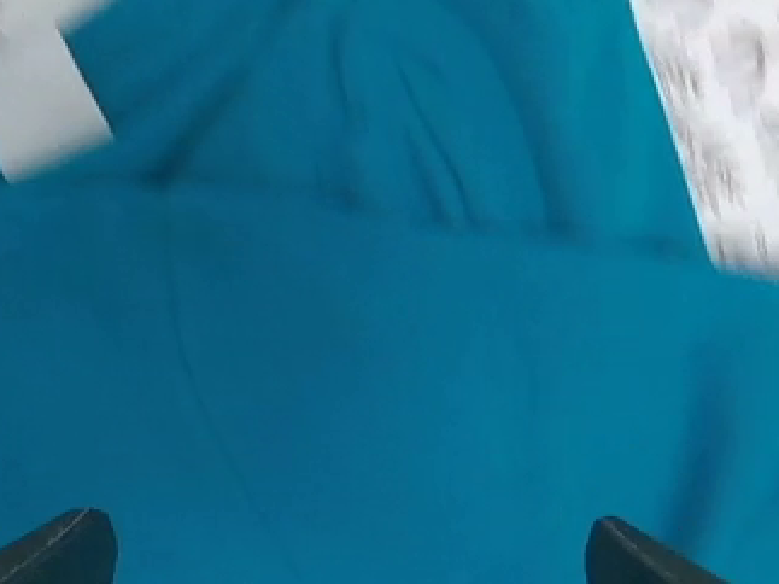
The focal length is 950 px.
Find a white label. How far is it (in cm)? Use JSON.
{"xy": [34, 112], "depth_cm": 20.7}
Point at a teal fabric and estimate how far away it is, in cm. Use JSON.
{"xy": [377, 317], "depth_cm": 22.7}
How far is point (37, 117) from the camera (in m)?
0.208
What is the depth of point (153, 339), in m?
0.222
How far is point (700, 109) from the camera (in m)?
0.224
